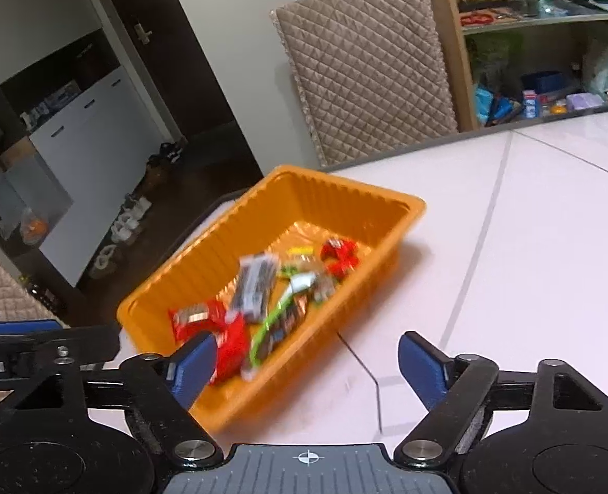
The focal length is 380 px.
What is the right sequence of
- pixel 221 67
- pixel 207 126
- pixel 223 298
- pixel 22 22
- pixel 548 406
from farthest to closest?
pixel 207 126 → pixel 22 22 → pixel 221 67 → pixel 223 298 → pixel 548 406

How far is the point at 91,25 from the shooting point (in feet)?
7.356

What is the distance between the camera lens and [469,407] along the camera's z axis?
6.9cm

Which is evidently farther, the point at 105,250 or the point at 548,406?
the point at 105,250

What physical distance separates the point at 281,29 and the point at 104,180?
1842 mm

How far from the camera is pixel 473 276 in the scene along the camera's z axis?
0.347 meters

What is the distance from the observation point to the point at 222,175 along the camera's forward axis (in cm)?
244.3

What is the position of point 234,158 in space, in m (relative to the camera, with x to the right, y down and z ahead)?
(-0.466, -0.593, 2.540)

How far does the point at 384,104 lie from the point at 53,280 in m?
1.943

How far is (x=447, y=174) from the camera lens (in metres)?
0.471

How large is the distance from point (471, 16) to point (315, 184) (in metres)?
0.731

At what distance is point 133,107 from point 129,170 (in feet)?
1.759

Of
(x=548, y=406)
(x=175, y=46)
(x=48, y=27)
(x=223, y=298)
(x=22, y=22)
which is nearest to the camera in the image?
(x=548, y=406)

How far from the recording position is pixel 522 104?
3.096 ft

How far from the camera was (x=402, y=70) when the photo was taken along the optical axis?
0.977m

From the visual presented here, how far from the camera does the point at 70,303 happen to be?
6.461ft

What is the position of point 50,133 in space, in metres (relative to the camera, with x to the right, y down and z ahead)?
(-1.493, -0.663, 1.859)

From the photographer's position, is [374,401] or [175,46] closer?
[374,401]

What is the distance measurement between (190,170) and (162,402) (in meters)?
2.775

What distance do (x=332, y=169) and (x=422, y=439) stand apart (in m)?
0.533

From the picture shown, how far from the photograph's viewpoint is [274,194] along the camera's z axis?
1.557ft

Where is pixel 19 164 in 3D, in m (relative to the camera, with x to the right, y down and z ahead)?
(-1.649, -0.474, 1.778)

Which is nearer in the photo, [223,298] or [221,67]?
[223,298]
